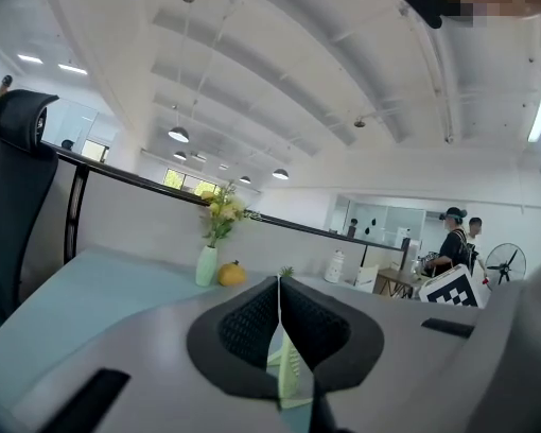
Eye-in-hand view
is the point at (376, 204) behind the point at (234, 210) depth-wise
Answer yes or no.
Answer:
Yes
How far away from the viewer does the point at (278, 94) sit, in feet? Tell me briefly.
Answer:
Looks like 9.8 ft.
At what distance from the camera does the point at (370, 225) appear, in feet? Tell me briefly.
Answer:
About 16.0 ft.
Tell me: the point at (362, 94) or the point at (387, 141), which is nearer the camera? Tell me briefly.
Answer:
The point at (362, 94) is the nearer one.
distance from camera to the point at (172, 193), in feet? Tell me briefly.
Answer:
About 1.6 ft from the camera.
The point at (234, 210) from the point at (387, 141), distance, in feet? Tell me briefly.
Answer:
It comes to 15.0 ft.
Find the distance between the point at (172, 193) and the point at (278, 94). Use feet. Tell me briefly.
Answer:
12.0 ft
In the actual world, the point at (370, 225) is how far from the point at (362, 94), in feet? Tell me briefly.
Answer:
Looks like 13.6 ft.
